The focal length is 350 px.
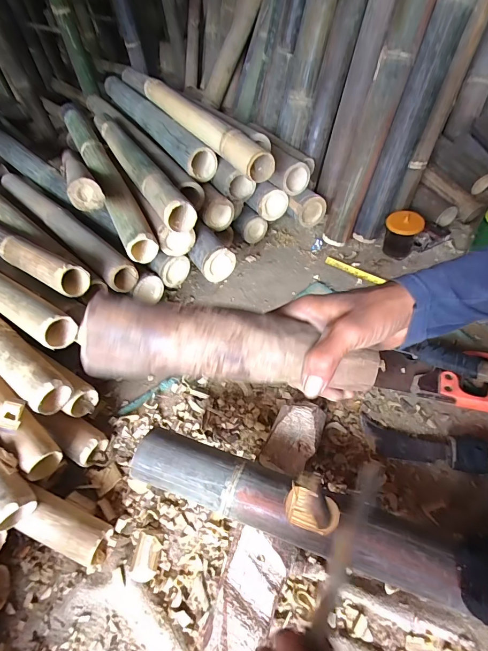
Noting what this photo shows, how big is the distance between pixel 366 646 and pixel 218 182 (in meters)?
0.819

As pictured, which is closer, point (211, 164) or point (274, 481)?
point (274, 481)

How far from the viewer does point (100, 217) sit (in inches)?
31.89

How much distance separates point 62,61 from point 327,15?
1.576 m

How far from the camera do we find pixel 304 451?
50.8 centimetres

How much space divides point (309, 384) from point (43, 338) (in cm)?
40.7

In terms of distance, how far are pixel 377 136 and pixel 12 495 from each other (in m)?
0.904

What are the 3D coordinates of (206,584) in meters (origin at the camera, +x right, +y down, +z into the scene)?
(-0.050, 0.341, 0.458)

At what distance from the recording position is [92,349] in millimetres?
284

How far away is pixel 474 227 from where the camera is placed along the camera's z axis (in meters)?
0.832

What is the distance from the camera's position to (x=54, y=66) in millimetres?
1716

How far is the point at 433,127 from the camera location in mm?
764

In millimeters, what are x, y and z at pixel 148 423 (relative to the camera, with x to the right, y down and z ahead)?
(-168, 172, 612)

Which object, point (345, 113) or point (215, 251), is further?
point (345, 113)

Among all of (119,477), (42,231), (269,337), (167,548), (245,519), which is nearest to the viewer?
(269,337)

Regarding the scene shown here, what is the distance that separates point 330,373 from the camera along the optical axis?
0.283m

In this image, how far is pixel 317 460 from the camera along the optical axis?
0.548 meters

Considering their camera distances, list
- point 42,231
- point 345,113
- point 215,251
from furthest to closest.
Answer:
point 345,113, point 42,231, point 215,251

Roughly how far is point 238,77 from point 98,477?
59.68 inches

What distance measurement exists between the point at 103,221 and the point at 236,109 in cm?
94.9

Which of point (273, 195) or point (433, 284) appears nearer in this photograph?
point (433, 284)

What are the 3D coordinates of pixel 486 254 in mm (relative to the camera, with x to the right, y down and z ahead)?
(205, -61, 295)

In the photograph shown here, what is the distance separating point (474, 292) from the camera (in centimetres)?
29.7
